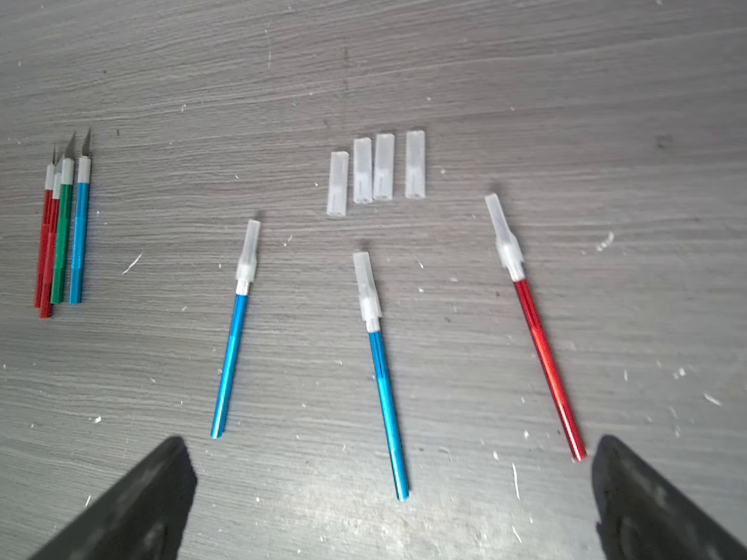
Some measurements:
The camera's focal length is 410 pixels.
Q1. Measure the gap from the fingertips to the translucent whitish plastic cap located at [368, 295]. Use cm.
A1. The separation between the fingertips and the translucent whitish plastic cap located at [368, 295] measures 17.2 cm.

